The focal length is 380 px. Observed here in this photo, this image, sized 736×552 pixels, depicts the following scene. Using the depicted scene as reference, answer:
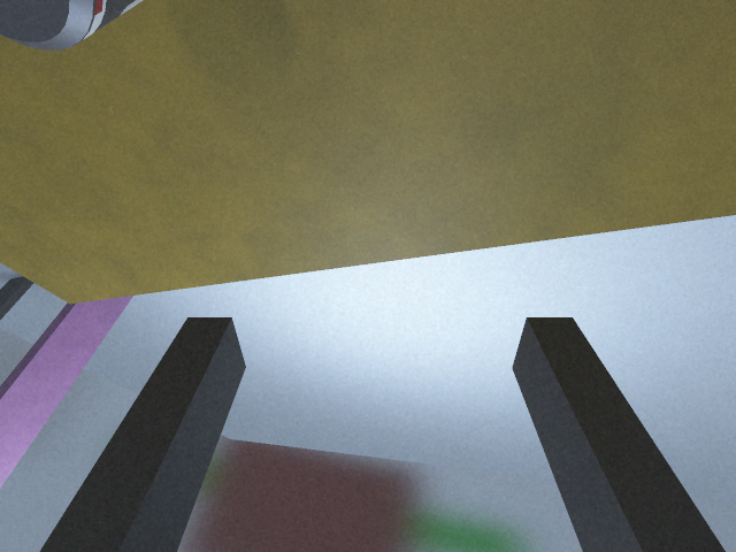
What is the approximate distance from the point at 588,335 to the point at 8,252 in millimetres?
1885

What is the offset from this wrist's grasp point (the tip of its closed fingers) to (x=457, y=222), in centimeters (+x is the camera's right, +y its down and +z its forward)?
(7.0, -5.9, 21.9)

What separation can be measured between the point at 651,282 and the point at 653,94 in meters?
1.42

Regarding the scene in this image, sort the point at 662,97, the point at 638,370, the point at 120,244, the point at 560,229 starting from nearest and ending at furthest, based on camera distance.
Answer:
the point at 662,97
the point at 560,229
the point at 120,244
the point at 638,370

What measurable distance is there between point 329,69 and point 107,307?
144.5 centimetres

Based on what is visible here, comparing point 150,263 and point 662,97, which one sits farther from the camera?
point 150,263

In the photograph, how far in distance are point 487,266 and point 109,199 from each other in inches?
50.63

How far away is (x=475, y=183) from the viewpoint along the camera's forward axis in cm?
27.5

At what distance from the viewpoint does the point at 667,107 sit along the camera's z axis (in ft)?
0.69

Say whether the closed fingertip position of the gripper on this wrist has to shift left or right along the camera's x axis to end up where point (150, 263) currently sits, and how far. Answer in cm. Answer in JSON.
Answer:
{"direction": "left", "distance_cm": 27.0}

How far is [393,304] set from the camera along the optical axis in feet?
5.89

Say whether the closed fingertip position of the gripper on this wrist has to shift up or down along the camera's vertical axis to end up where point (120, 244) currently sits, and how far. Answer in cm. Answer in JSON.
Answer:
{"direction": "up", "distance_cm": 5.3}

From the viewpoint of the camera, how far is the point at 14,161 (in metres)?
0.36

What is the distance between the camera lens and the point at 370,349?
2.23 meters

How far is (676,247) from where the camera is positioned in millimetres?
1197

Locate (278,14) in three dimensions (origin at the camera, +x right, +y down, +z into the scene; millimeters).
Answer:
(-50, -147, 212)

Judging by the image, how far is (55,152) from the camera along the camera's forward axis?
34.1cm

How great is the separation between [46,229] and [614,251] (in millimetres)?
1450

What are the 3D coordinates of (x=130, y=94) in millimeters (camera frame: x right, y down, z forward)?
(-173, -132, 276)

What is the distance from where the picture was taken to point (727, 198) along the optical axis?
24.4 cm

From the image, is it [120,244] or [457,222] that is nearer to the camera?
[457,222]

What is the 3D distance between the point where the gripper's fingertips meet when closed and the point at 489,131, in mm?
200

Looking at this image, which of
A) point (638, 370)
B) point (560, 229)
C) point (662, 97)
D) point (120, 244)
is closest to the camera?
point (662, 97)

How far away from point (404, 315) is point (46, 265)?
148.5 cm

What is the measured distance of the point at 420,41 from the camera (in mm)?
209

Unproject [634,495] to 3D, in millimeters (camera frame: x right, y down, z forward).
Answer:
(37, 30, 53)
